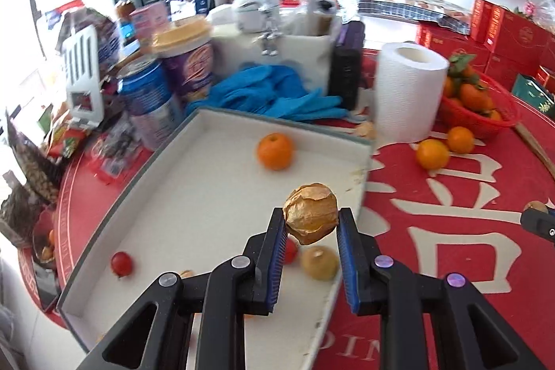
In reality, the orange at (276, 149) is 0.035 m wide.
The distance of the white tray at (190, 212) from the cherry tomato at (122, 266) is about 0.086 m.
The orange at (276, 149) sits 0.223 m from the camera.
